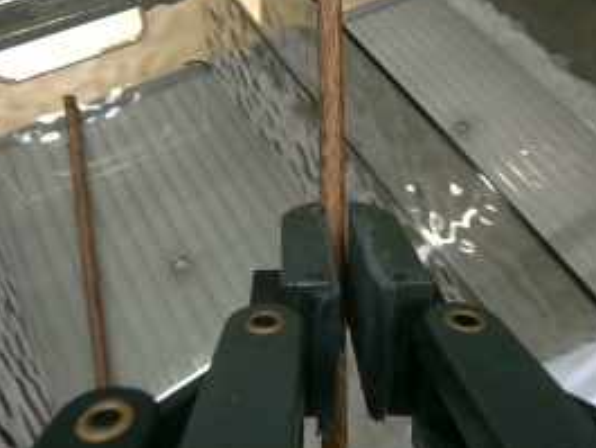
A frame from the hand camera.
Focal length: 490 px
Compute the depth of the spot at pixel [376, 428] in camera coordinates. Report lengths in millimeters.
214 mm

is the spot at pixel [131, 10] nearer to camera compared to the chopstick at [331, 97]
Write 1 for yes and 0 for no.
0

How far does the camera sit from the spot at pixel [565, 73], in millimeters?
313 mm

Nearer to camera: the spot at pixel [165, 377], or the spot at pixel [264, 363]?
the spot at pixel [264, 363]

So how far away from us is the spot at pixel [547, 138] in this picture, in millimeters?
302 mm

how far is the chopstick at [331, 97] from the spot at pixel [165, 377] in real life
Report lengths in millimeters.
167 mm

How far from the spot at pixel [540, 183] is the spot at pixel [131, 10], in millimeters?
252 mm

